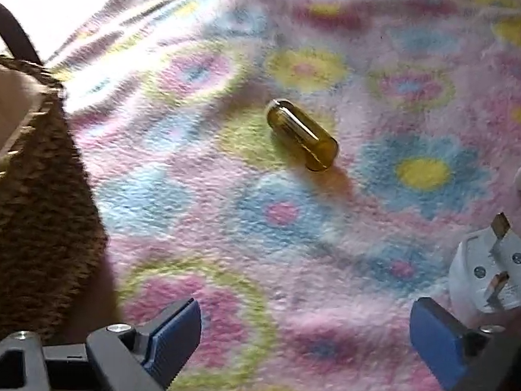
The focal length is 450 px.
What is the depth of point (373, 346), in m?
0.18
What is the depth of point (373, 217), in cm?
22.2
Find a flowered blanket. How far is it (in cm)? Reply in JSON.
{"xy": [409, 22], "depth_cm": 32.6}
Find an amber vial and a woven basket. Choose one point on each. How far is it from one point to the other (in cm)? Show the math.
Amber vial: pixel (290, 122), depth ~ 25.1 cm
Woven basket: pixel (25, 240), depth ~ 14.3 cm
Offset in the image plane ~ 11.4 cm
Depth offset = 25.1 - 14.3 = 10.8 cm
Distance = sqrt(offset in the image plane**2 + depth offset**2) = sqrt(11.4**2 + 10.8**2) = 15.7 cm
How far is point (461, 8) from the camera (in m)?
0.34
